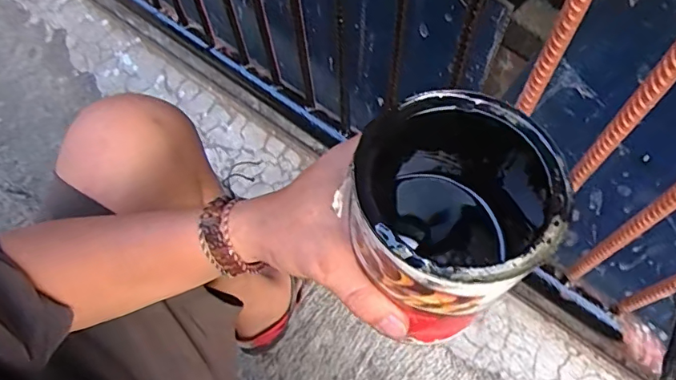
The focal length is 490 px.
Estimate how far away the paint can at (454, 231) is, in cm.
27.8
